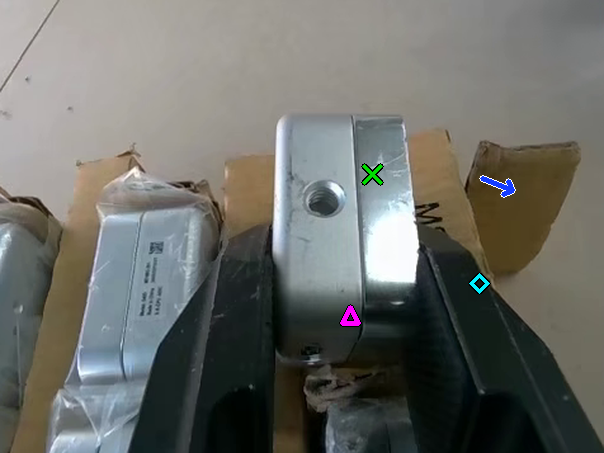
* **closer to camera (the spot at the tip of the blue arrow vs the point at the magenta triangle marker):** The point at the magenta triangle marker
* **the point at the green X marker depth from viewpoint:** 8 cm
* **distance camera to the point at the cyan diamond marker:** 7 cm
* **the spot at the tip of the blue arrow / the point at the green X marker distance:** 6 cm
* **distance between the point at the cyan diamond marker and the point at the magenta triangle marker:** 2 cm
